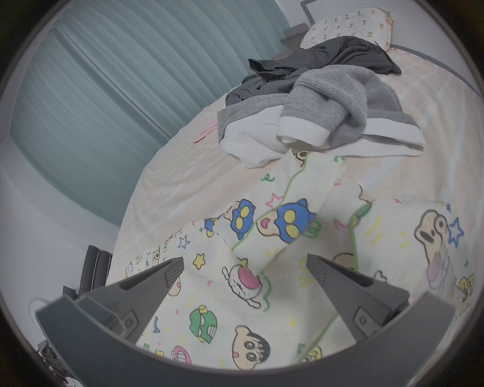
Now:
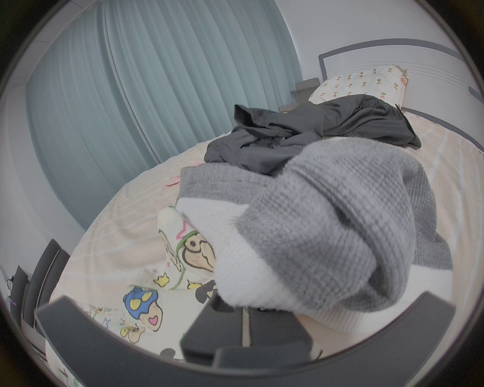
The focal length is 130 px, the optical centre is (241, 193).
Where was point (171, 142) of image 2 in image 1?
[176, 116]
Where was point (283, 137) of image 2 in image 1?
[287, 74]
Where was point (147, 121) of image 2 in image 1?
[147, 104]
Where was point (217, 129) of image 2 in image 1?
[217, 91]
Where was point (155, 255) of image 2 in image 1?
[213, 176]
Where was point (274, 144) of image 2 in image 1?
[283, 79]
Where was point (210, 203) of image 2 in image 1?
[255, 114]
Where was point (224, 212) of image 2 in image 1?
[266, 112]
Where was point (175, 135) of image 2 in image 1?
[178, 108]
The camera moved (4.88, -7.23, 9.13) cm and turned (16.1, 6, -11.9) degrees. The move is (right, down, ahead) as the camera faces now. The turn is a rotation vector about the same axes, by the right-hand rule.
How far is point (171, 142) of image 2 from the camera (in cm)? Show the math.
Match in image 1: (176, 116)
Lens distortion: too large to triangulate
Depth ≈ 104.6 cm
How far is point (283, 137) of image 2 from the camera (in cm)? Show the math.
Match in image 1: (287, 74)
Lens distortion: too large to triangulate
Depth ≈ 16.7 cm
